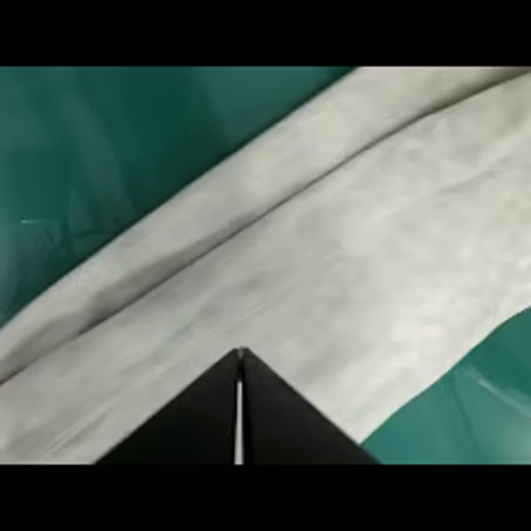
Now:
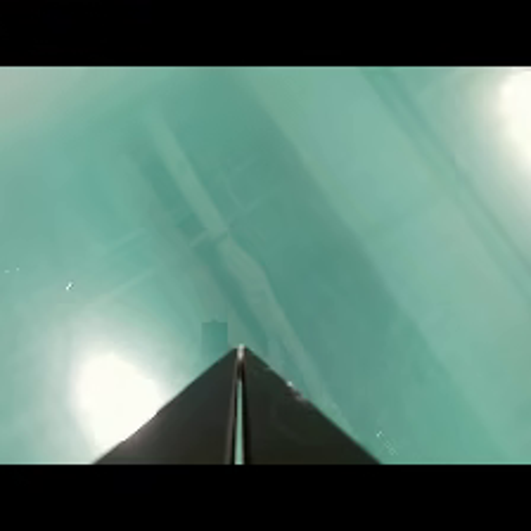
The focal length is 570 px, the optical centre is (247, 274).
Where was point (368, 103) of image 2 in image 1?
out of view
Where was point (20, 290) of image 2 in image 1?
out of view
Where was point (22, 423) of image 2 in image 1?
out of view
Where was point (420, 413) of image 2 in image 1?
out of view
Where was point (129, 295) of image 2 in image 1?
out of view
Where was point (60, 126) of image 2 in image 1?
out of view
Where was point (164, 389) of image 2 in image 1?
out of view
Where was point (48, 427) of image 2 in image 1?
out of view
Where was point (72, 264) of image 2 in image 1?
out of view
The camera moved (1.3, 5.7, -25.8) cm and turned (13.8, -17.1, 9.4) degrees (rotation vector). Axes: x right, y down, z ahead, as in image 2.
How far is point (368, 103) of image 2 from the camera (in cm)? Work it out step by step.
Same point in image 1: out of view, so can't triangulate
Depth by eye ≈ 49.6 cm
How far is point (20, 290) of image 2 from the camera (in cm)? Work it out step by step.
Same point in image 1: out of view, so can't triangulate
Depth by eye ≈ 47.3 cm
